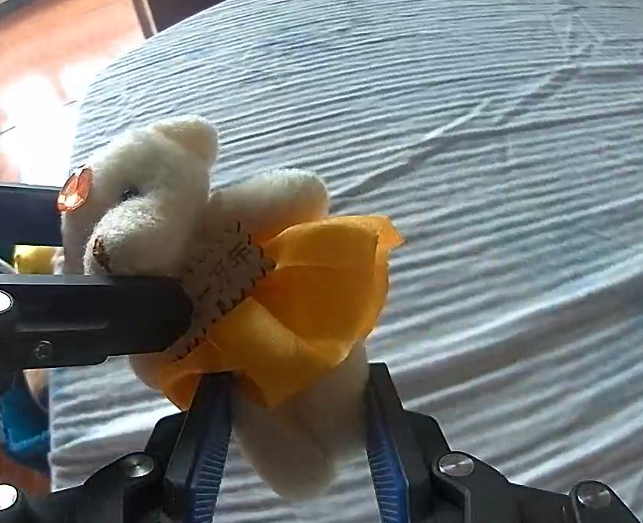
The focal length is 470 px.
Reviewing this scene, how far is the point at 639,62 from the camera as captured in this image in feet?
1.160

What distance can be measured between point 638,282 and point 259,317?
0.761 feet

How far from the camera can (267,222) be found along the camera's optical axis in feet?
0.361

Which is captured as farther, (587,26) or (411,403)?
(587,26)

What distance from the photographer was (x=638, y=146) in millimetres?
289

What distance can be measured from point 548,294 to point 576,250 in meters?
0.038

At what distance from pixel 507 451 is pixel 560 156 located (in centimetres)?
20.4

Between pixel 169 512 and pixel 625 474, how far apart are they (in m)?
0.208

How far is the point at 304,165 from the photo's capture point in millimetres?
298

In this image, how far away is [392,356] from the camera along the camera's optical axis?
22.0 cm

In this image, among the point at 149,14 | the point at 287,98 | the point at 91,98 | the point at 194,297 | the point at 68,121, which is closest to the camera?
the point at 194,297

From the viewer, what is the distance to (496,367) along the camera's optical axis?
21.1cm

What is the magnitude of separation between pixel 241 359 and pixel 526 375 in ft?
0.534

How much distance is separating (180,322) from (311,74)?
307 mm

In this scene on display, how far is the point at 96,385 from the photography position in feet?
0.728

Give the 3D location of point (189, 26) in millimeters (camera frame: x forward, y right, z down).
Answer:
(443, -140, -254)

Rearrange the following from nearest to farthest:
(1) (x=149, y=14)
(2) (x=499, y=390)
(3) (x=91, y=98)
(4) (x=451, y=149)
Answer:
(2) (x=499, y=390) → (4) (x=451, y=149) → (3) (x=91, y=98) → (1) (x=149, y=14)

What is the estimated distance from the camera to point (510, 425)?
0.194m

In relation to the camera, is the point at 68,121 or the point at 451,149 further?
the point at 68,121

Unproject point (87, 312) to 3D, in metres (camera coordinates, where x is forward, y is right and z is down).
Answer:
(0.086, -0.047, 0.011)

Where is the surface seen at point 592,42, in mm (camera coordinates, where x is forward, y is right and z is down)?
(376, 278, -218)

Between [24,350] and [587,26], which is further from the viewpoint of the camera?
[587,26]

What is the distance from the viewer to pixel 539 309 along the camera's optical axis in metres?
0.224
